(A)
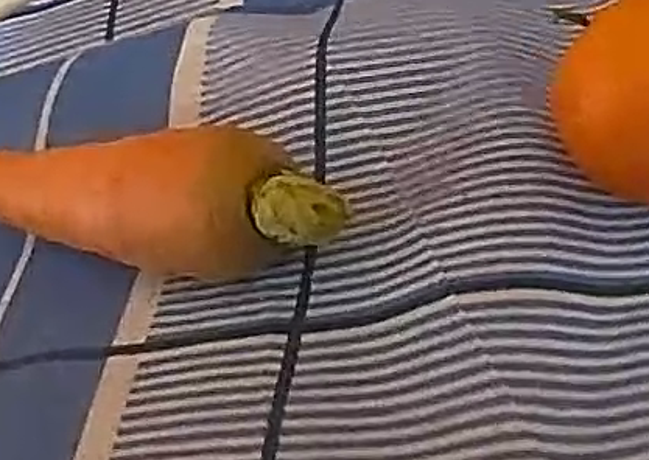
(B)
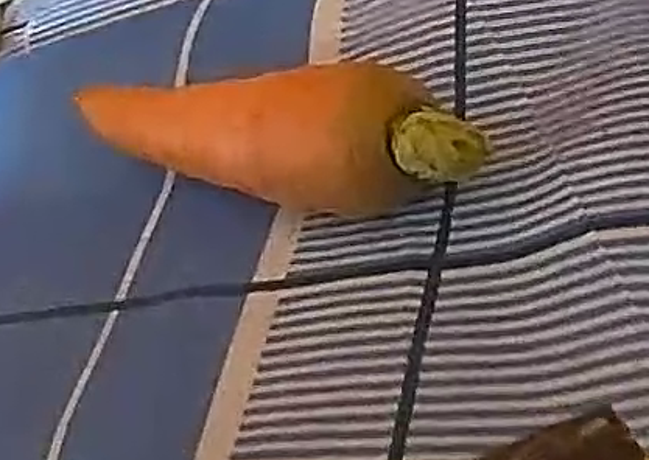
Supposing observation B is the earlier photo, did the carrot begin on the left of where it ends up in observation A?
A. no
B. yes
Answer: A
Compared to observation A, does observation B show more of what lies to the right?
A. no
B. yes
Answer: A
